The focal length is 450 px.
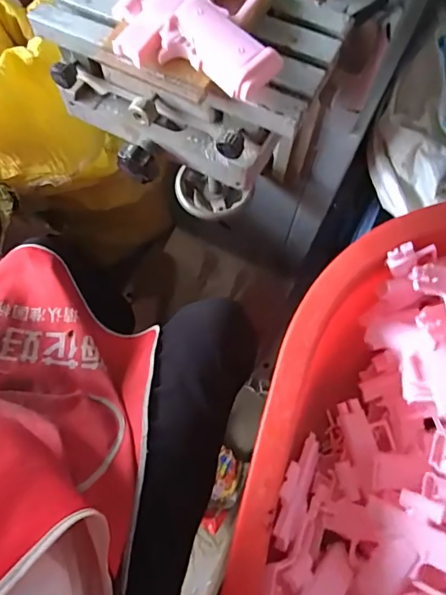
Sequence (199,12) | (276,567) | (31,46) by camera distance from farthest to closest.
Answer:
1. (31,46)
2. (276,567)
3. (199,12)

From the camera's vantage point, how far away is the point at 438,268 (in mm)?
567

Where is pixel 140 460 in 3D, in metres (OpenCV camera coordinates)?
(-0.086, 0.166, 0.486)

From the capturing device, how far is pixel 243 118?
0.33 meters

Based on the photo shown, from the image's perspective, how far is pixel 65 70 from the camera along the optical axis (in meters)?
0.35

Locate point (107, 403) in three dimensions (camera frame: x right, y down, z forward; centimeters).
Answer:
(-13.7, 12.3, 54.7)

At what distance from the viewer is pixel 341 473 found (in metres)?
0.61

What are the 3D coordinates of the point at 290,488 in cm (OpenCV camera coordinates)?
(7.7, 21.8, 55.4)

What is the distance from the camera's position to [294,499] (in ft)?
1.82

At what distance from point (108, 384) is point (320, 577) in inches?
12.64

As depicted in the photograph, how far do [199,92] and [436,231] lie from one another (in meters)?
0.39

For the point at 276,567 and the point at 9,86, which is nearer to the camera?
the point at 276,567

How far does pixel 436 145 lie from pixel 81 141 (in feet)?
1.73

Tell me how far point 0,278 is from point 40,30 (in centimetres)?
36.3

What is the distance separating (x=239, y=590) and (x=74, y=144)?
2.019 feet

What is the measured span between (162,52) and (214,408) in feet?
1.35

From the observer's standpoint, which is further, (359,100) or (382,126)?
(382,126)

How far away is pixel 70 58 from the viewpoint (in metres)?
0.36

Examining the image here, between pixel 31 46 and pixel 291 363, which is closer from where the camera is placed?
pixel 291 363

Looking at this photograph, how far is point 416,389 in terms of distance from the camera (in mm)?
551

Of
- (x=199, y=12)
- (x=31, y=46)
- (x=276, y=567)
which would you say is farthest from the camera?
(x=31, y=46)

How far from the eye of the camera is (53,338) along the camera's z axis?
58.9 cm

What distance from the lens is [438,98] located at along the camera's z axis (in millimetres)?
625
